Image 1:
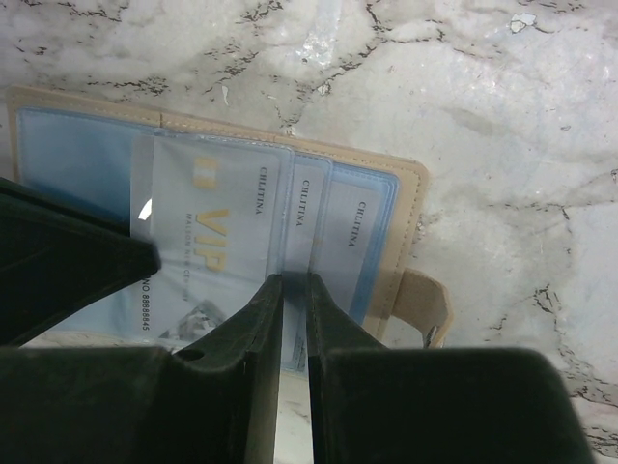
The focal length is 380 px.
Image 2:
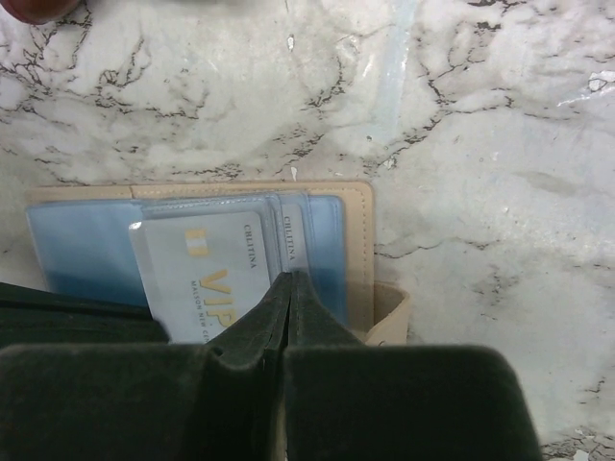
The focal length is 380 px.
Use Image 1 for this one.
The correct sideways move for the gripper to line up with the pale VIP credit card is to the left.
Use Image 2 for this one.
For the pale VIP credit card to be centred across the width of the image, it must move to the right.
